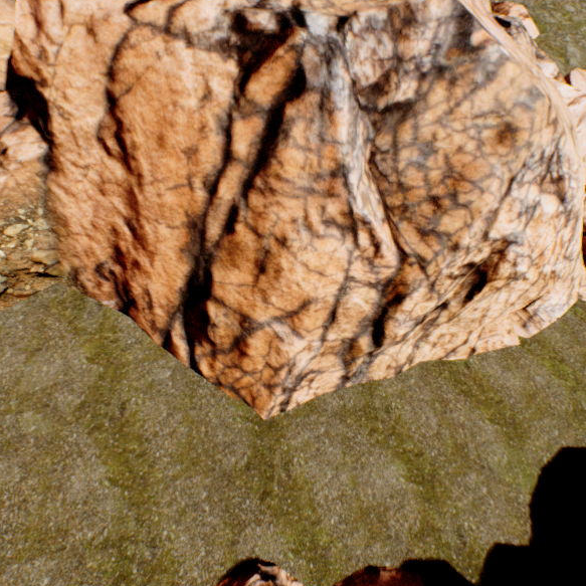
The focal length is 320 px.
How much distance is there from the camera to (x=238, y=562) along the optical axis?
6.91 meters

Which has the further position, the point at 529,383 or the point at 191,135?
the point at 529,383

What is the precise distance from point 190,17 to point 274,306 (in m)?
5.68

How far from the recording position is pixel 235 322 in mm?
7641

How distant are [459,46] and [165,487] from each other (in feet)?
36.1

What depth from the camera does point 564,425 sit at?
30.1 feet

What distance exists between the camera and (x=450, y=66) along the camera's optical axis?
5.99m

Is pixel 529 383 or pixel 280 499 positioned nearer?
pixel 280 499

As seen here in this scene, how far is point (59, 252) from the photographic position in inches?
350

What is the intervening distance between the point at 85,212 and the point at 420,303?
8.23 meters

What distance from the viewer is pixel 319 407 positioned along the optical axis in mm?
8666

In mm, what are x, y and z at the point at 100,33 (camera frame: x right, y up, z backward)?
(-3723, 5017, -6190)

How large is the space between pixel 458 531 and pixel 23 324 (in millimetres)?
12092

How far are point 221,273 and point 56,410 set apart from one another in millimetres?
5259

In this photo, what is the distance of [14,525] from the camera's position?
688cm

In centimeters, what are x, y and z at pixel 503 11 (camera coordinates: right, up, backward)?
(1188, 1592, -1723)

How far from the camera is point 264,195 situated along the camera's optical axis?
6.28 meters

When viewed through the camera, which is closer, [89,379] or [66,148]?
[66,148]

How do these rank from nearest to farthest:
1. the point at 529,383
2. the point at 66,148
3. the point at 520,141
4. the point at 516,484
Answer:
1. the point at 520,141
2. the point at 66,148
3. the point at 516,484
4. the point at 529,383

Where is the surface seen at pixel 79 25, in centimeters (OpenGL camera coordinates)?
(-415, 522, -626)

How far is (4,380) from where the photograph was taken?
821 cm

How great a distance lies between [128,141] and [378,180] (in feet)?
17.7

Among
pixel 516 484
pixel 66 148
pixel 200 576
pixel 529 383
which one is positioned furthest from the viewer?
pixel 529 383
